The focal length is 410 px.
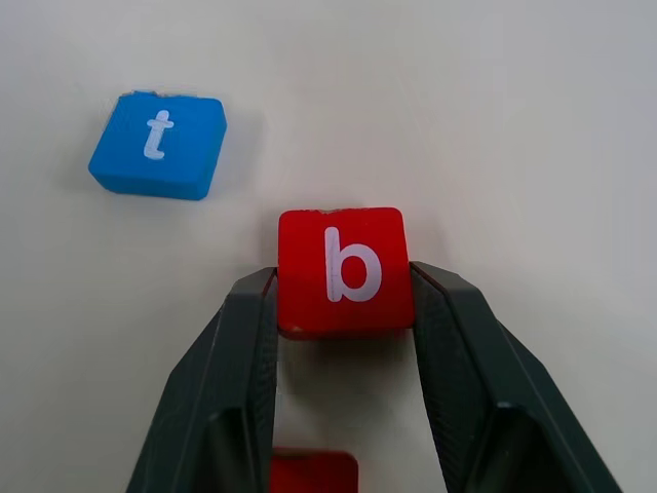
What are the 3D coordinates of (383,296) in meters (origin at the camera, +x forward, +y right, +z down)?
(0.094, 0.014, 0.012)

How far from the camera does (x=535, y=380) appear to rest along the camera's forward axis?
0.203ft

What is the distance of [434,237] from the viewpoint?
0.382ft

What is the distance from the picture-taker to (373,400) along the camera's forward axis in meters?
0.10

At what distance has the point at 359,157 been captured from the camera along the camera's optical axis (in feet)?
0.42

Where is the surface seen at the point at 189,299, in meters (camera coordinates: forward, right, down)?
(0.108, -0.036, 0.014)

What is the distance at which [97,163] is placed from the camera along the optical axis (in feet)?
0.37

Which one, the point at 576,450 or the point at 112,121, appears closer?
the point at 576,450

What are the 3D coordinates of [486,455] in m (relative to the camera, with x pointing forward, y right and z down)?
(0.063, 0.026, 0.033)

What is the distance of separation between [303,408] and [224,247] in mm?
49

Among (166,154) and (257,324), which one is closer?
(257,324)

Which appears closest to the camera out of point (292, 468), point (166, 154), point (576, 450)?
point (576, 450)

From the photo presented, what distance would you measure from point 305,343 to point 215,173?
5.9 centimetres

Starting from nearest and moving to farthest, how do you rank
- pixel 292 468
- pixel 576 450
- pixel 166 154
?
pixel 576 450 → pixel 292 468 → pixel 166 154

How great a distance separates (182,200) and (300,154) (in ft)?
0.13

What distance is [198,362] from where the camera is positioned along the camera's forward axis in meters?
0.07

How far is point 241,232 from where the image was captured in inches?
4.61

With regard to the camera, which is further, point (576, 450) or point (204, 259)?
point (204, 259)

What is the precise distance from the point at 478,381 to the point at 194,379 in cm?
4.4

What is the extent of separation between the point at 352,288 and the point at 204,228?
0.161ft

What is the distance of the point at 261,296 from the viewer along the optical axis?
0.252 feet

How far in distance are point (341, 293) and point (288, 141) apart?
2.36 inches

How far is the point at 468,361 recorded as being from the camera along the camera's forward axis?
2.51 inches
